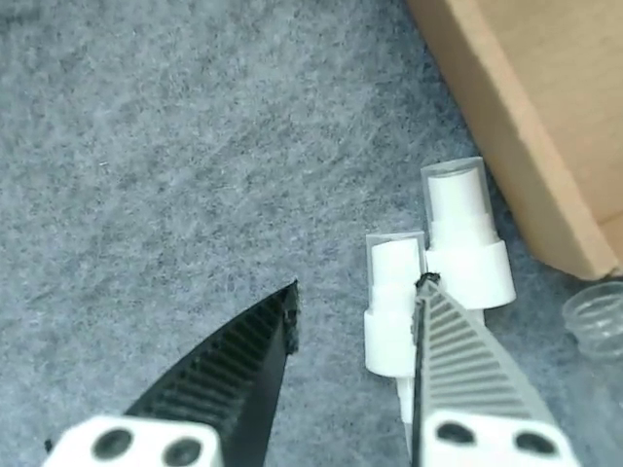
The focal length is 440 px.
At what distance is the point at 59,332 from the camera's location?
164 mm

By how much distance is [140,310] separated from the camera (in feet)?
0.517

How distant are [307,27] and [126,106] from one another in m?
0.067

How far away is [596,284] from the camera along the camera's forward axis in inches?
5.12

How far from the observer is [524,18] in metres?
0.127

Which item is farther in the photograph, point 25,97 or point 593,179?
point 25,97

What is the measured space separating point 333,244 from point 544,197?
0.066 meters

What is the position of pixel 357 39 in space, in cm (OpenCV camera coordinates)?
(1.5, -6.0, 13.7)

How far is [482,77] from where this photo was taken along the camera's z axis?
0.094 m

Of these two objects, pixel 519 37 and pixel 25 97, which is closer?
pixel 519 37

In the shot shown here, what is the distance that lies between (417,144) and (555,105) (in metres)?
0.040

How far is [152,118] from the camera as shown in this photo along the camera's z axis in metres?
0.150

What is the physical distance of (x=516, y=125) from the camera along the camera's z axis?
0.301ft

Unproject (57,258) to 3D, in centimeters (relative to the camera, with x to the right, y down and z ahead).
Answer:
(-9.2, 0.9, 16.1)

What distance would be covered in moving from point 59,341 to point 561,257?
0.168 metres

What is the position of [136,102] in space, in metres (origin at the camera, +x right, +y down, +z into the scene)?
(-0.059, -0.044, 0.151)

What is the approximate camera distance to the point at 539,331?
0.446 feet

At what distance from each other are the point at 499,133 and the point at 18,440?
20.3 centimetres

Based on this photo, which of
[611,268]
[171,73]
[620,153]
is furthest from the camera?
[171,73]

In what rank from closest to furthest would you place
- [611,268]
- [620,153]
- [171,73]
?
[611,268]
[620,153]
[171,73]

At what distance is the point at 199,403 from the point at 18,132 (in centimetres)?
13.1

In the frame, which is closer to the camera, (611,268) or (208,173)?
(611,268)

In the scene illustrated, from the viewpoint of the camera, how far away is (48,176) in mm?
159
